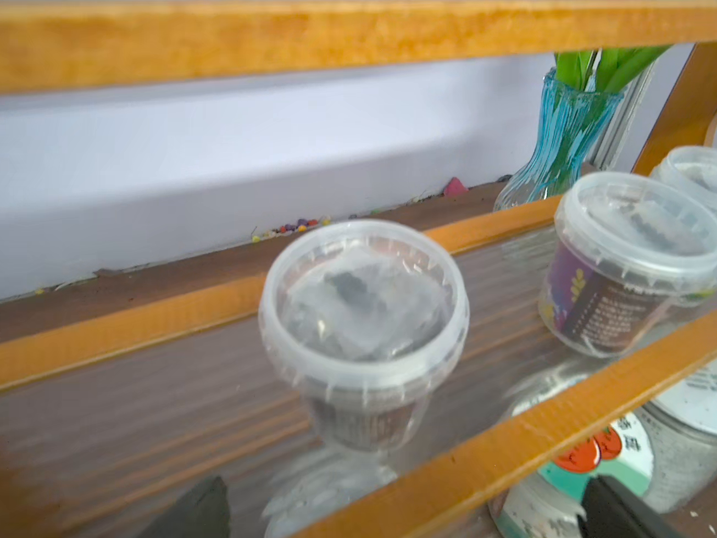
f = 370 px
distance from camera to pixel column 665, row 409: 189 millimeters.
larger camera distance pixel column 612, row 398 or pixel column 496, row 492: Pixel column 612, row 398.
line length pixel column 496, row 492 to pixel column 665, row 409: 134 millimeters.
distance from camera to pixel column 421, row 249: 136 millimeters.
depth reading for pixel column 479, row 33: 71 millimeters.
